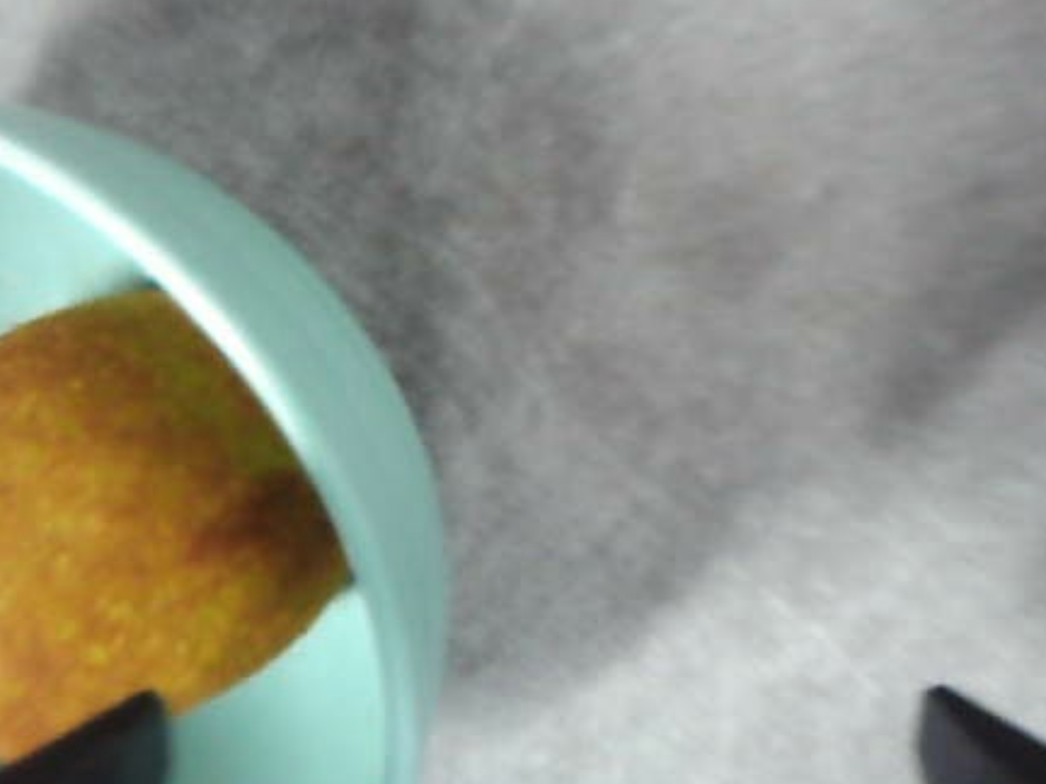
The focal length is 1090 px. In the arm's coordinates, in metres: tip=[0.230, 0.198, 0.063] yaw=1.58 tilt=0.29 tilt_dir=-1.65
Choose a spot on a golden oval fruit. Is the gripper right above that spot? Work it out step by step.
Golden oval fruit: pixel (73, 523)
Going straight down, the gripper lands at: (624, 576)
Error right in the image ≈ -0.055 m
Error up in the image ≈ 0.020 m
Image right, in the arm's axes = (cos(yaw), sin(yaw)) = (cos(1.58), sin(1.58)) = (-0.009, 1.000)
Image up, in the arm's axes = (-sin(yaw), cos(yaw)) = (-1.000, -0.009)
Move = error right × image right + error up × image up = -0.055 × (-0.009, 1.000) + 0.020 × (-1.000, -0.009) = (-0.020, -0.055) m
Goal = tip + move = (0.230, 0.198) + (-0.020, -0.055) = (0.210, 0.143) m
Length of the move = √((-0.020)² + (-0.055)²) = 0.059 m
Lined up (within 0.02 m)? 0.059 ≥ 0.02, so no
